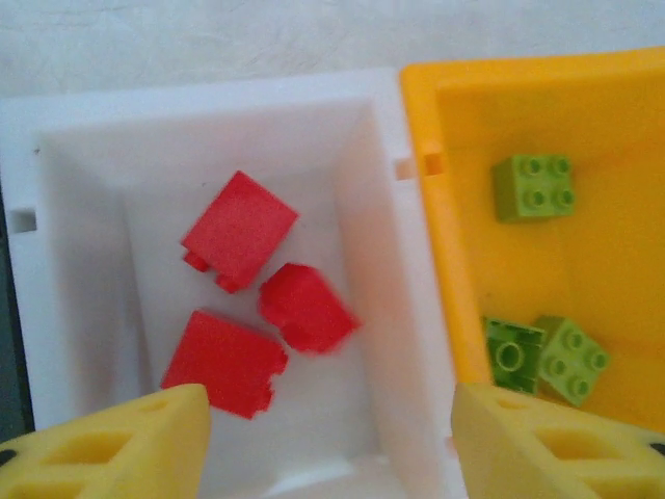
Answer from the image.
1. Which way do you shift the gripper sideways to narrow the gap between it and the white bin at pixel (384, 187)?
right
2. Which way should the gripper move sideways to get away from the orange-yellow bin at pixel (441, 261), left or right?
left
